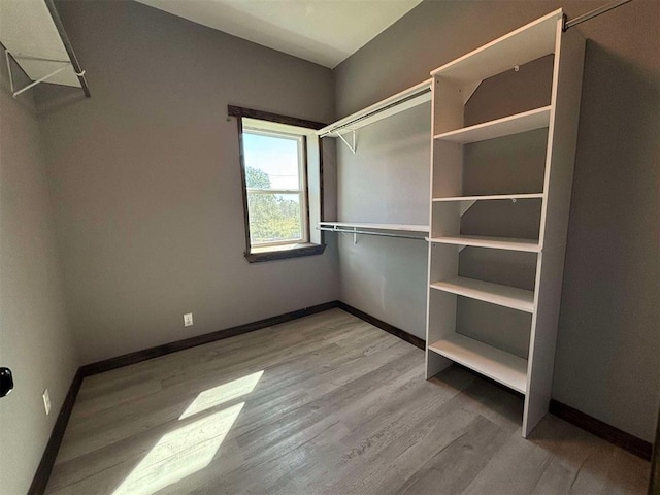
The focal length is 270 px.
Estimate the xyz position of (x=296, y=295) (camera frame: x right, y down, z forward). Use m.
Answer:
(-0.38, 0.54, 3.01)

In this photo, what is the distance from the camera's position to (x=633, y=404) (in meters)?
1.31

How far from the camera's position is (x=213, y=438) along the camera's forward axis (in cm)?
146

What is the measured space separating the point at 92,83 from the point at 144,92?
0.31 metres

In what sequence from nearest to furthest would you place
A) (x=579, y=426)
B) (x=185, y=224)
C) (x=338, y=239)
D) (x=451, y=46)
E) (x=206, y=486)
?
(x=206, y=486)
(x=579, y=426)
(x=451, y=46)
(x=185, y=224)
(x=338, y=239)

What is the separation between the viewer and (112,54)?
1919 millimetres

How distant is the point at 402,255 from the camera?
2451 mm

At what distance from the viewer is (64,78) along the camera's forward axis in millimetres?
1674

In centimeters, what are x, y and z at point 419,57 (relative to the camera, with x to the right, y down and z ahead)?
(71, -151, 211)

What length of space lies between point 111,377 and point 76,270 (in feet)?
2.75

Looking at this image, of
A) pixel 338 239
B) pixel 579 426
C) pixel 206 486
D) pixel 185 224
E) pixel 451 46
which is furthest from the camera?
pixel 338 239

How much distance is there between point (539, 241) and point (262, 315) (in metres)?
2.40

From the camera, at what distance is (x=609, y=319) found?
4.42ft

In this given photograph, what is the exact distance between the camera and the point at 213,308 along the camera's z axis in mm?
2512

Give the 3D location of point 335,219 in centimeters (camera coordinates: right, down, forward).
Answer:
(7, -34, 320)

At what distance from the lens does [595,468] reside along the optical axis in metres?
1.24

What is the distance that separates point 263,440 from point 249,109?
2.58 meters

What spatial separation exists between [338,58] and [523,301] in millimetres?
2785

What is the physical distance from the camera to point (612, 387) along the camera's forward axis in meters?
1.37

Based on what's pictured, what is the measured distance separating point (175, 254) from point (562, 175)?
2.69m

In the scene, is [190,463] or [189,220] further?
[189,220]

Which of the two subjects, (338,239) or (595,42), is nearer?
(595,42)

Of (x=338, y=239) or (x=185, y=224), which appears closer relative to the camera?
(x=185, y=224)
